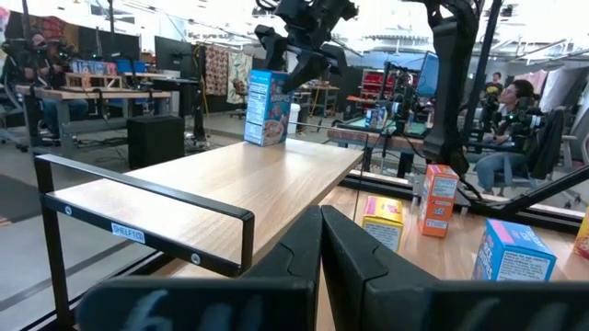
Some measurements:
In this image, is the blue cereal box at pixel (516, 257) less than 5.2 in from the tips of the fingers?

No.

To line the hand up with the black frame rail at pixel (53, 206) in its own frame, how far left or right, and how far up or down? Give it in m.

Left by 0.211 m, down by 0.057 m.

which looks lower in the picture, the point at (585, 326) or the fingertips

The point at (585, 326).

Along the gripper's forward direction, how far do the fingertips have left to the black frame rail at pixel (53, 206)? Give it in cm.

12.1 cm.

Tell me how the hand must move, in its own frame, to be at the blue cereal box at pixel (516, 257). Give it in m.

Right by 0.202 m, down by 0.123 m, forward by 0.143 m.

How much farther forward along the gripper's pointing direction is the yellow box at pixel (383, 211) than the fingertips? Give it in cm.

20.9 cm.

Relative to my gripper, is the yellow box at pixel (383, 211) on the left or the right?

Right.

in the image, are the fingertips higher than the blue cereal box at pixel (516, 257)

Yes.

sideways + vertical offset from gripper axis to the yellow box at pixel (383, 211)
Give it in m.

Right by 0.089 m, down by 0.107 m.

